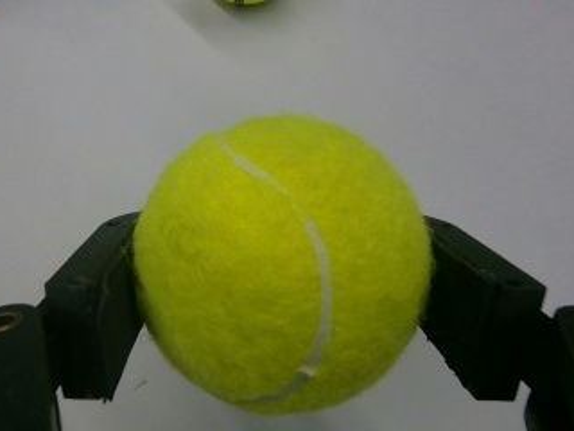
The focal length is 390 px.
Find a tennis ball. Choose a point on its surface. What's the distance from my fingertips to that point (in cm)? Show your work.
Where the fingertips would meet: pixel (272, 237), depth ≈ 11.2 cm
Tennis ball: pixel (282, 259), depth ≈ 6.6 cm
Ahead = object depth − fingertip depth = 6.6 − 11.2 = -4.6 cm
Right of the fingertips ≈ -0.2 cm
Down from the fingertips ≈ 0.1 cm
Straight-line distance = √(ahead² + right² + down²) = √((-4.6)² + (-0.2)² + 0.1²) = 4.6 cm
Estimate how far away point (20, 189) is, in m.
0.20
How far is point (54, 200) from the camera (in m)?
0.20
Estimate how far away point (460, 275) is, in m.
0.08
